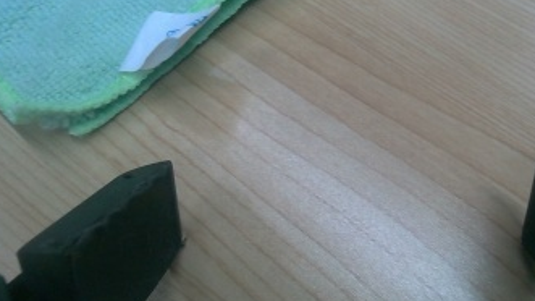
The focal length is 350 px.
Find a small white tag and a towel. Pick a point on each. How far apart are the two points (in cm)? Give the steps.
Small white tag: at (168, 28), depth ~ 10.9 cm
Towel: at (63, 10), depth ~ 12.2 cm
Difference in the image plane ~ 4.4 cm
Depth difference = 12.2 - 10.9 = 1.3 cm
Distance = sqrt(difference in the image plane**2 + depth difference**2) = sqrt(4.4**2 + 1.3**2) = 4.6 cm
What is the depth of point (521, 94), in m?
0.117
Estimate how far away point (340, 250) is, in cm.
9.6
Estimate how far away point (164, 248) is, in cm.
7.6
